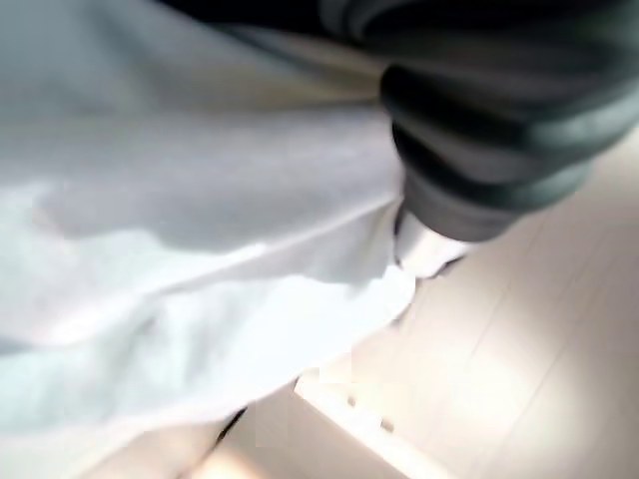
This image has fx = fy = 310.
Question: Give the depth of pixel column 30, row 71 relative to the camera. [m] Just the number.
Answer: 0.097

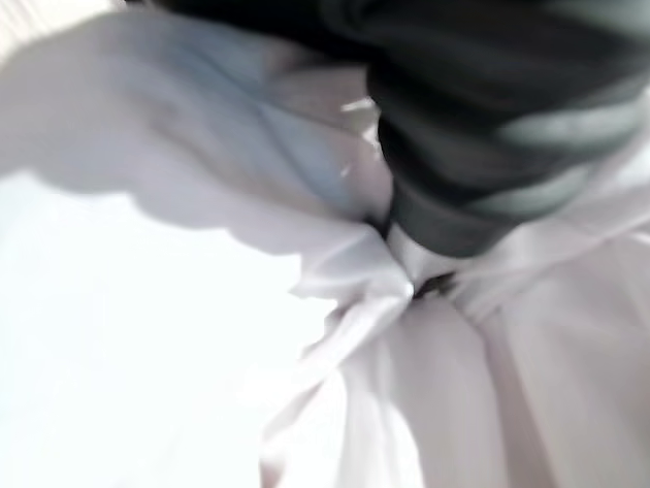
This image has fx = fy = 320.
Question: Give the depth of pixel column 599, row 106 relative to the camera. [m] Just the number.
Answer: 0.069

